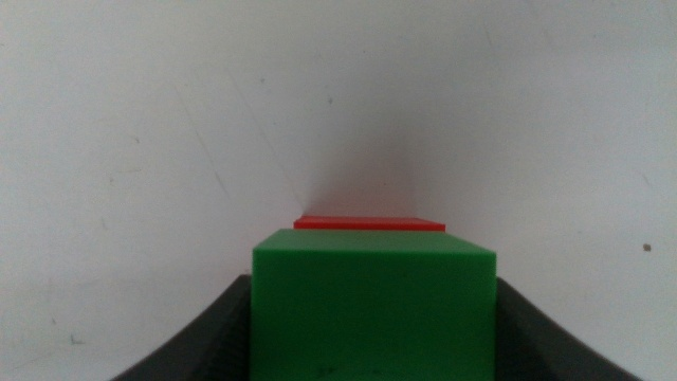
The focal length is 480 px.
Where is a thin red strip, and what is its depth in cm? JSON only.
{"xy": [369, 222], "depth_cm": 18.8}
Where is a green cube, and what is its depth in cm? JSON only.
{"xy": [372, 307], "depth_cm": 10.0}
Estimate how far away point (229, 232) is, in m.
0.198
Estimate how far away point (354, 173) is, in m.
0.199
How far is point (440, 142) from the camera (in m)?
0.199
